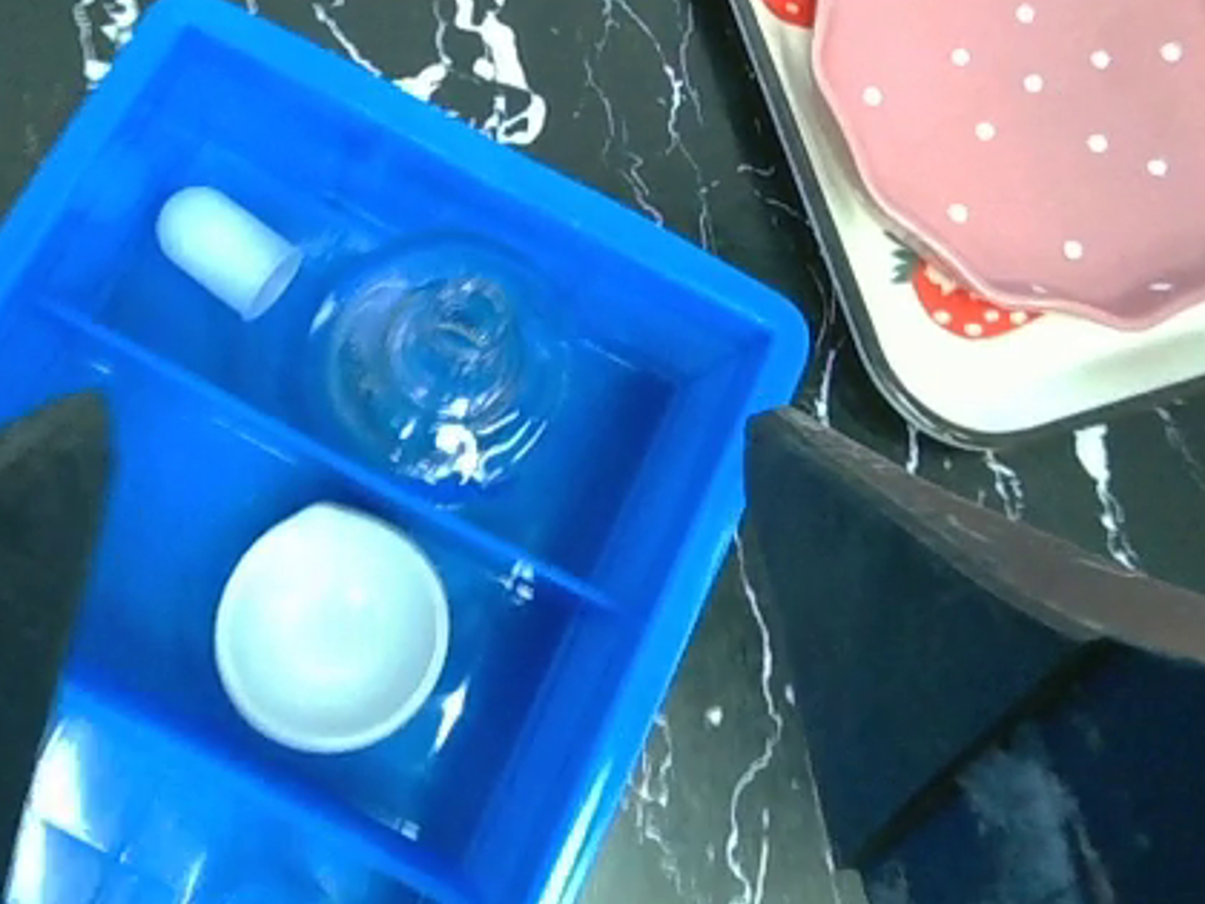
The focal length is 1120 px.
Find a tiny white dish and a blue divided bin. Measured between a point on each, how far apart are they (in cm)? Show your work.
Tiny white dish: at (331, 629), depth ≈ 31.7 cm
Blue divided bin: at (179, 836), depth ≈ 31.7 cm
Difference in the image plane ≈ 7.4 cm
Depth difference = 31.7 - 31.7 = 0.0 cm
Distance = √(difference in the image plane² + depth difference²) = √(7.4² + 0.0²) = 7.4 cm
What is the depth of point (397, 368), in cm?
30.0
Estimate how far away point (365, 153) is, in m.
0.318
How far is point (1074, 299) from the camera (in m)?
0.384
